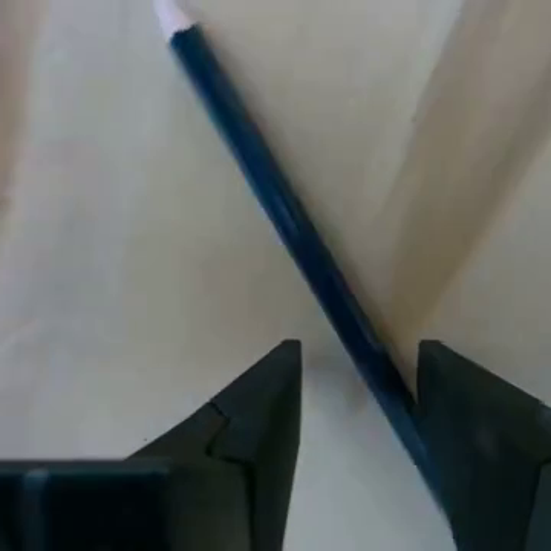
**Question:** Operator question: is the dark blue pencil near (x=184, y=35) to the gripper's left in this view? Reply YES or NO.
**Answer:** YES

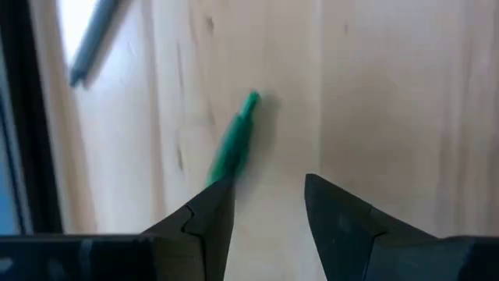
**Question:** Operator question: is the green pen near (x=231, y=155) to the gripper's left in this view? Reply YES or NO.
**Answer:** YES

